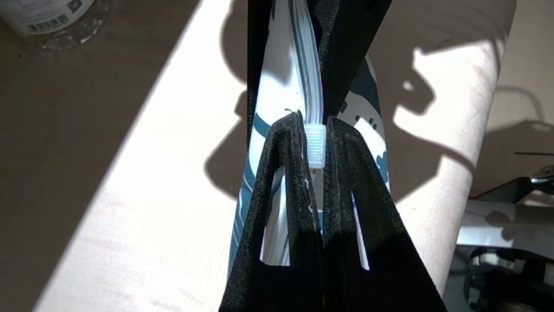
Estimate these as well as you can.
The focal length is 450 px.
Tell me the distance between the camera and the white slider at (x=317, y=145).
The white slider at (x=317, y=145) sits about 11.4 centimeters away.
Need depth of pixel (x=133, y=17) from the camera.
Close to 31.4 centimeters.
Work out how far pixel (x=132, y=177) is from the camera's viewpoint.
Approximately 27.2 centimeters.
Along the viewing direction, how far away is pixel (x=452, y=67)?
About 28.2 centimeters.
Report the depth value at pixel (x=58, y=138).
It's roughly 28.6 centimeters from the lens.
Q: distance between pixel (x=40, y=279) and the white slider at (x=317, y=145)?
Roughly 21.5 centimeters in a straight line.
How far back from the lens is pixel (x=40, y=279)?
I'd say 25.5 centimeters.
Give the depth of pixel (x=167, y=84) relative to the camera.
29.3 centimeters from the camera.
